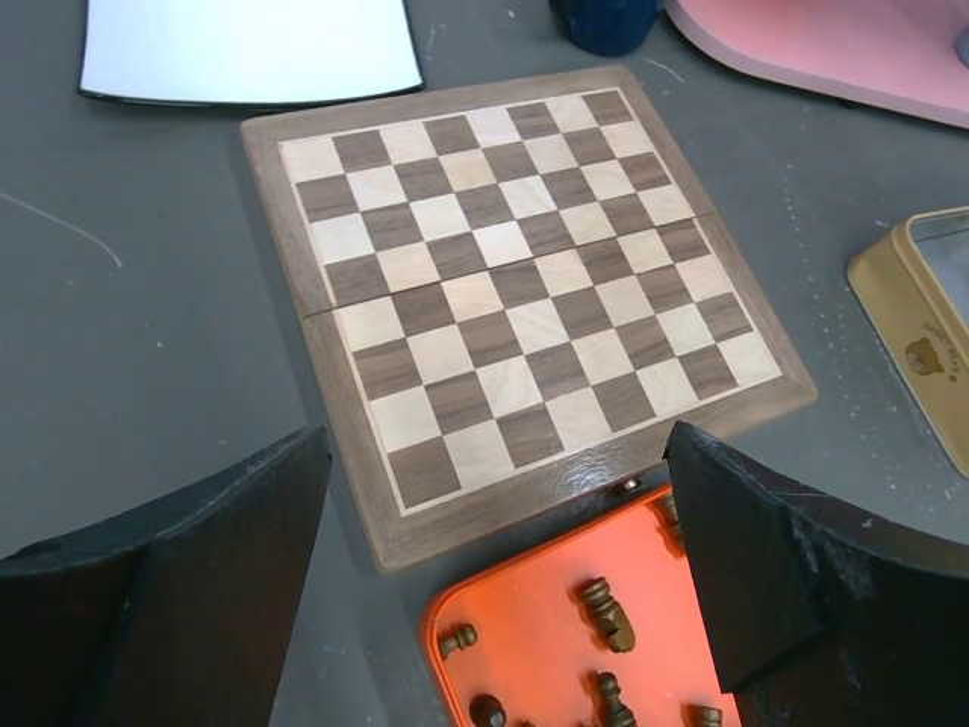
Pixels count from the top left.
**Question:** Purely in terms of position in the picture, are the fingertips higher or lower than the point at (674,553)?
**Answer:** In the picture, the fingertips appear higher than the point at (674,553).

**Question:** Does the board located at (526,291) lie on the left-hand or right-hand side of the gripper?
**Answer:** Hmm, right.

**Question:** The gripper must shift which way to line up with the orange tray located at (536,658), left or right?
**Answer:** Easy: right.

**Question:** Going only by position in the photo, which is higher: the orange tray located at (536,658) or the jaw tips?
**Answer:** The jaw tips are higher in the photo.

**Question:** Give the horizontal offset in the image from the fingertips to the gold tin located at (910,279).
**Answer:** Looks like 28.0cm to the right.

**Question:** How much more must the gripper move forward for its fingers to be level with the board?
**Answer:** I'd say 18.2cm.

